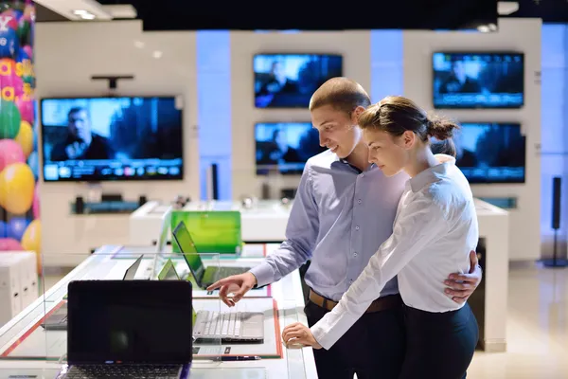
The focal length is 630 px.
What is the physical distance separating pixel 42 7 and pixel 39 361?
431cm

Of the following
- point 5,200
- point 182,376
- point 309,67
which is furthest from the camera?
point 309,67

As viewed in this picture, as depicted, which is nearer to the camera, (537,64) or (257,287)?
(257,287)

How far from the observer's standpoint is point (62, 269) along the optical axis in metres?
2.15

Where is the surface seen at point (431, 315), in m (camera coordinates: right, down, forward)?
(0.43, 0.37, 1.84)

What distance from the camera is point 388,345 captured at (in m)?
2.04

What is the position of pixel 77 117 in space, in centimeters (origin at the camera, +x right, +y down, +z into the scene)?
(-204, -71, 618)

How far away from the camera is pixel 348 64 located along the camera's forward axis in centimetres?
631

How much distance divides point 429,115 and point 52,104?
5.13m

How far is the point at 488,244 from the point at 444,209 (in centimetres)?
257

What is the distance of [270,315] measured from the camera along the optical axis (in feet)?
7.20

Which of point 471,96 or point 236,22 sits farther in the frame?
point 471,96

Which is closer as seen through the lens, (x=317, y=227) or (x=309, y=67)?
(x=317, y=227)

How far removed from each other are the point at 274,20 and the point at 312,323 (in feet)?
7.10

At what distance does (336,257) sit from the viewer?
2125 millimetres

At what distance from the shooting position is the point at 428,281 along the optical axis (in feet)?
5.96

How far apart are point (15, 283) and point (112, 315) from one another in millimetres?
2689

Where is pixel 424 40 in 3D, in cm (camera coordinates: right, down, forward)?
(142, -150, 632)

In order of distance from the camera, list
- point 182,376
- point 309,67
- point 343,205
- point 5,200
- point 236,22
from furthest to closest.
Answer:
point 309,67
point 5,200
point 236,22
point 343,205
point 182,376

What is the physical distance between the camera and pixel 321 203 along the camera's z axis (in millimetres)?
2195

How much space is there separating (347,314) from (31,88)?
3994 mm

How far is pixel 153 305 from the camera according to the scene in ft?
5.57

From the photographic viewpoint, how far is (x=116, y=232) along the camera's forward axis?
6.32 metres
